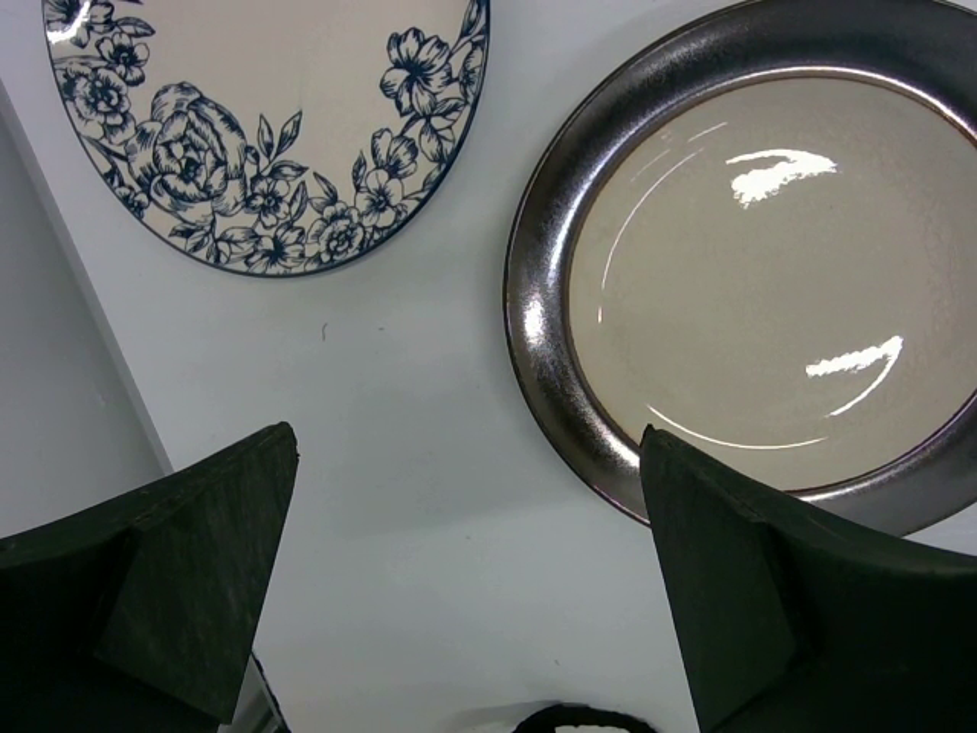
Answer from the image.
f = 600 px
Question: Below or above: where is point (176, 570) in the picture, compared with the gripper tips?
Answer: In the picture, point (176, 570) is below the gripper tips.

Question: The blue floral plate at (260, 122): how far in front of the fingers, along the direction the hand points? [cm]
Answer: The fingertips would come level with the blue floral plate at (260, 122) after a forward move of 19.3 cm.

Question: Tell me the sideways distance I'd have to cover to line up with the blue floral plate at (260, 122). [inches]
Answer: Measured left/right from the fingertips, the blue floral plate at (260, 122) sits 4.1 in to the left.

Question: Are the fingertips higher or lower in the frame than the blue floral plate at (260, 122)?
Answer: In the frame, the fingertips appear lower than the blue floral plate at (260, 122).

